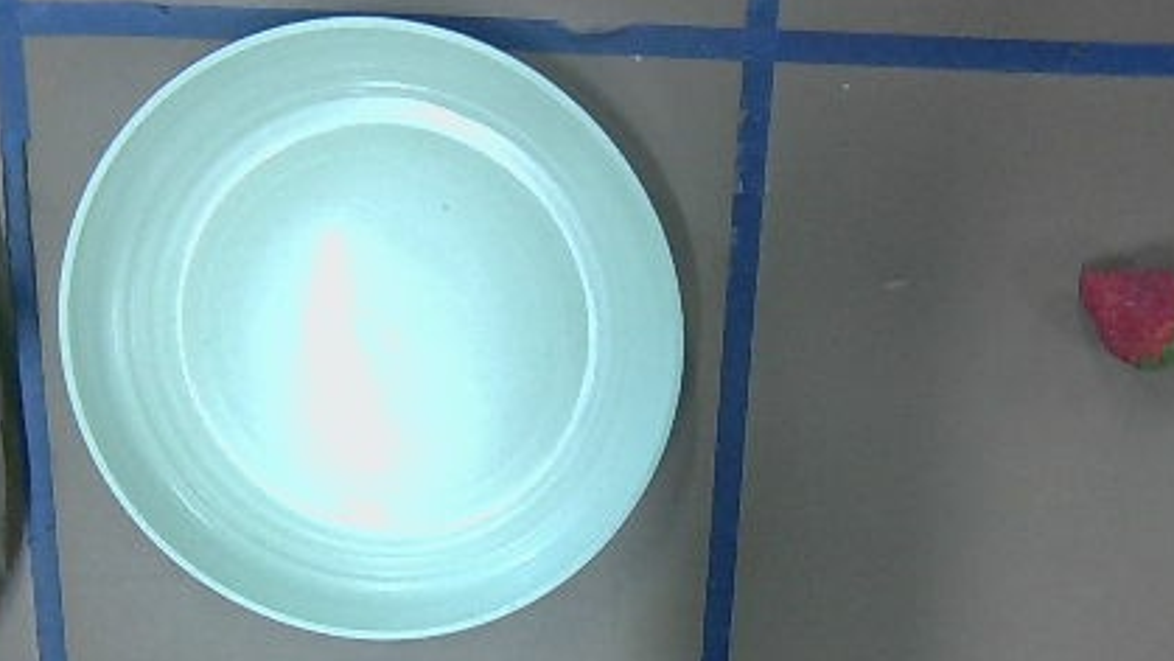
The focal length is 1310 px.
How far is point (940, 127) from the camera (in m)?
0.420
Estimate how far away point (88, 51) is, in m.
0.415
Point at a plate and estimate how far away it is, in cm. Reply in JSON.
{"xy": [371, 334], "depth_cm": 43.2}
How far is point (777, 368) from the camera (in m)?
0.442
